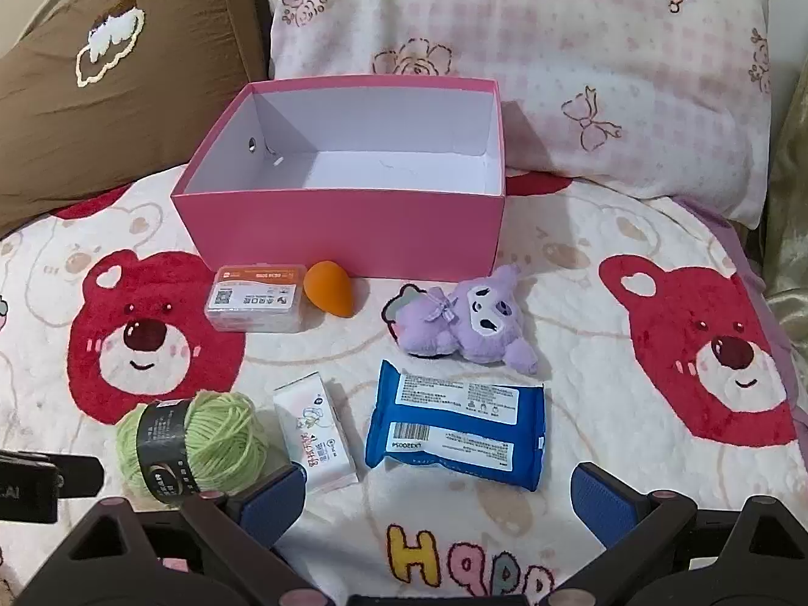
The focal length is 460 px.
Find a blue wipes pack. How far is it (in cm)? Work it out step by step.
Pixel: (458, 427)
Edge pixels: (371, 413), (545, 442)
Size in the image = √((545 − 371)² + (442 − 413)²) = 176 px
True size ≈ 12.8 cm
Depth = focal length × true size / size in the image = 460 × 12.8 / 176 = 33.5 cm
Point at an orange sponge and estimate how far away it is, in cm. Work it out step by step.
Pixel: (329, 296)
Edge pixels: (329, 260), (329, 313)
Size in the image = 313 − 260 = 53 px
True size ≈ 4.6 cm
Depth = focal length × true size / size in the image = 460 × 4.6 / 53 = 39.9 cm
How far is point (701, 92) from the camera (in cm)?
38.2
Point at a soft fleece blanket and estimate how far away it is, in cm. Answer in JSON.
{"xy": [622, 433], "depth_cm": 33.5}
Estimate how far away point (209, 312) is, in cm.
36.2
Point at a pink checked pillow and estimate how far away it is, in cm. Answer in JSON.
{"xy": [561, 67], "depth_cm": 41.4}
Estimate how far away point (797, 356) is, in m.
0.58
